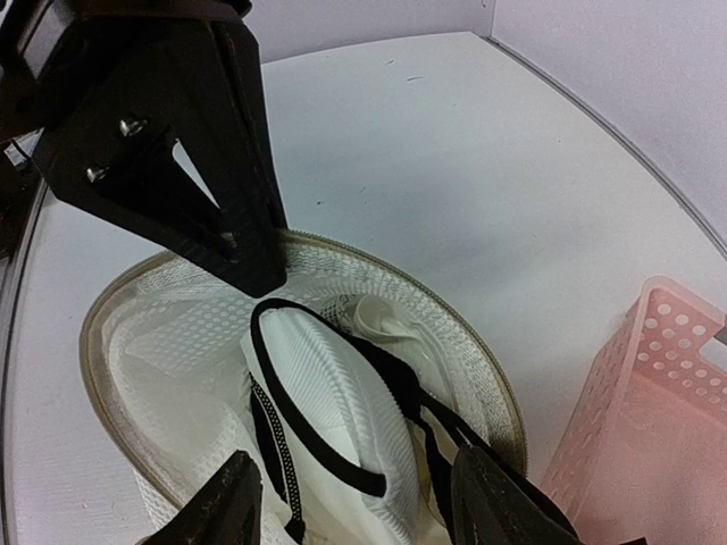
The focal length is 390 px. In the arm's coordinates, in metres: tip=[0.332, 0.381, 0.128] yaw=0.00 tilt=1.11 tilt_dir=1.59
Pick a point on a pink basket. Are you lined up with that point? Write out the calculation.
Pink basket: pixel (637, 470)
Going straight down, the gripper lands at: (357, 468)
Gap right in the image: about 0.181 m
Gap up in the image: about -0.007 m
Image right, in the arm's axes = (cos(yaw), sin(yaw)) = (cos(0.00), sin(0.00)) = (1.000, 0.000)
Image up, in the arm's axes = (-sin(yaw), cos(yaw)) = (0.000, 1.000)
Move = gap right * image right + gap up * image up = 0.181 * (1.000, 0.000) + (-0.007) * (0.000, 1.000) = (0.181, -0.007) m
Goal = tip + move = (0.332, 0.381) + (0.181, -0.007) = (0.513, 0.374) m
Distance to move = sqrt(0.181^2 + (-0.007)^2) = 0.181 m
Lined up (within 0.02 m)? 0.181 >= 0.02, so no
